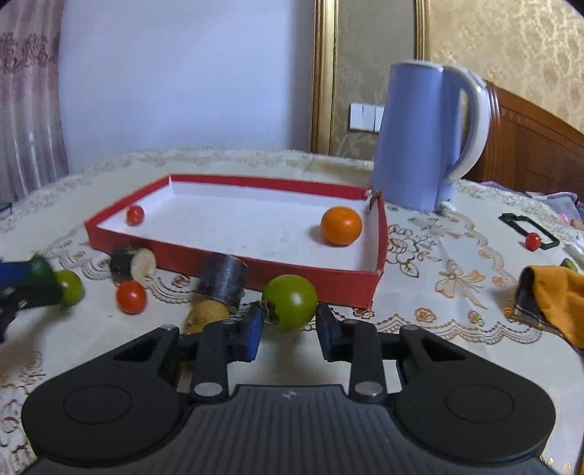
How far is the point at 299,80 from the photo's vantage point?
34.35 inches

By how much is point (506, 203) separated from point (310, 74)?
30.50 inches

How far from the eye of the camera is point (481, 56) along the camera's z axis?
2.286ft

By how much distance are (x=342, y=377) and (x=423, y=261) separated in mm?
168

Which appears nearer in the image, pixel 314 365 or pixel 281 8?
pixel 314 365

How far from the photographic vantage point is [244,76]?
2.861 ft

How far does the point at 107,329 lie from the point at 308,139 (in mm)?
891

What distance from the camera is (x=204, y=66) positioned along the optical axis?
2.789 ft

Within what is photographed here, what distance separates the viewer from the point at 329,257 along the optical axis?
267 mm

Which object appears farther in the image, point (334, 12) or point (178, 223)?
point (334, 12)

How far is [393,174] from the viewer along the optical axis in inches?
15.44

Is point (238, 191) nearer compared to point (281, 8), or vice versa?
point (238, 191)

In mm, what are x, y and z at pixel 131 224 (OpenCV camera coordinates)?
(-203, -25, 312)

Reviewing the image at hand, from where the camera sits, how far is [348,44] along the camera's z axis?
727mm

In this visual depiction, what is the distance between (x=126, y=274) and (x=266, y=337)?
0.131m

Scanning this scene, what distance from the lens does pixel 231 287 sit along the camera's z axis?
0.611 feet

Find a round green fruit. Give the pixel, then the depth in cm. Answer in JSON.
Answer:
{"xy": [290, 303], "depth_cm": 13.1}

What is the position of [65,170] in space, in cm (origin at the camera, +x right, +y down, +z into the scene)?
(-115.2, -37.7, 102.7)
